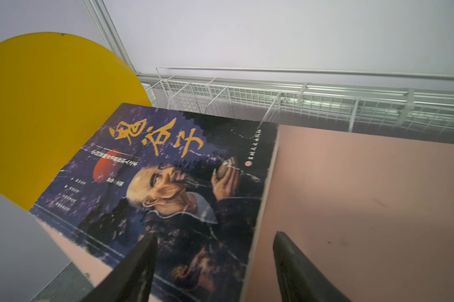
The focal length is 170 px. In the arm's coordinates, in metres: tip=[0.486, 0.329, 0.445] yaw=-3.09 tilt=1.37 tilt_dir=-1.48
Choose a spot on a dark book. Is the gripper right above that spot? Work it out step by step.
Dark book: pixel (169, 183)
Where the gripper would land: (214, 247)
Error right in the picture ≈ -0.033 m
Error up in the picture ≈ 0.044 m
Picture right, in the arm's axes = (cos(yaw), sin(yaw)) = (cos(-3.09), sin(-3.09)) = (-0.999, -0.052)
Picture up, in the arm's axes = (-sin(yaw), cos(yaw)) = (0.052, -0.999)
Move = error right × picture right + error up × picture up = -0.033 × (-0.999, -0.052) + 0.044 × (0.052, -0.999) = (0.035, -0.042) m
New position = tip + move = (0.486, 0.329) + (0.035, -0.042) = (0.521, 0.287) m
Distance to move = √(0.035² + (-0.042)²) = 0.055 m
Lined up (within 0.02 m)? 0.055 ≥ 0.02, so no
